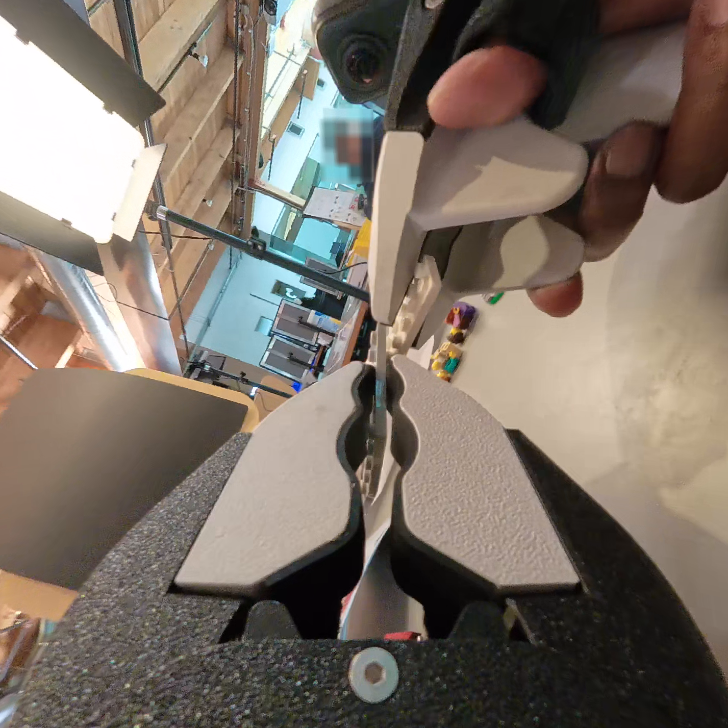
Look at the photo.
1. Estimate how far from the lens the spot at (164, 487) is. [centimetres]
56.0 centimetres
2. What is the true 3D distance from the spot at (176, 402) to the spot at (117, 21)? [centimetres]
428.4 centimetres
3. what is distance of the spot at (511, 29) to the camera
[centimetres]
10.8 centimetres
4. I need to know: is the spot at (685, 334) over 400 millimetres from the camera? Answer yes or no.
no
